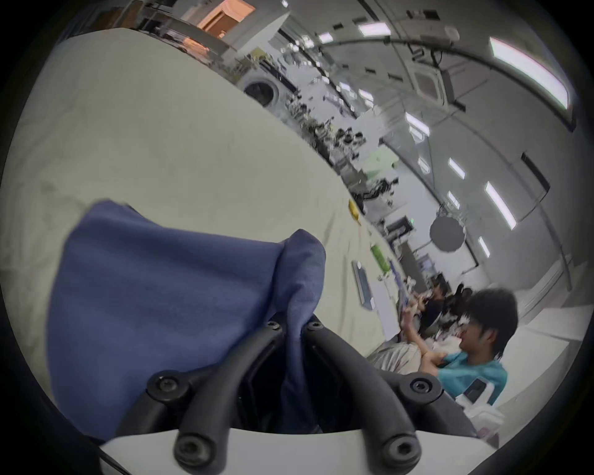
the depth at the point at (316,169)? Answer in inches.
~29.7 in
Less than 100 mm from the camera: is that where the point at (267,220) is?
no
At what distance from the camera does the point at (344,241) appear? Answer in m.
~0.522 m
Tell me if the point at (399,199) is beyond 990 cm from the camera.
no
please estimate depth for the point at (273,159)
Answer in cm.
~43.0 cm
